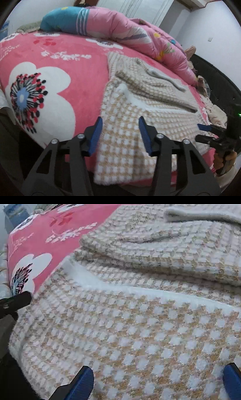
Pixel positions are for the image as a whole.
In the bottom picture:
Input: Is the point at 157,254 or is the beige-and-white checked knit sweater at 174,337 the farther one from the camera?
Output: The point at 157,254 is further away.
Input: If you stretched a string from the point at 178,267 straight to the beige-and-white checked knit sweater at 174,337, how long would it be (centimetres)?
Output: 7.9 centimetres or so.
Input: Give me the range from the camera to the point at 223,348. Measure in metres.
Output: About 0.107 metres from the camera.
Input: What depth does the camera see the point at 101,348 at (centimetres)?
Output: It's about 15.2 centimetres away.
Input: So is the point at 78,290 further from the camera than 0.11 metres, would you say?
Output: Yep
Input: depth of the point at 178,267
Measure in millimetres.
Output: Approximately 174 millimetres.
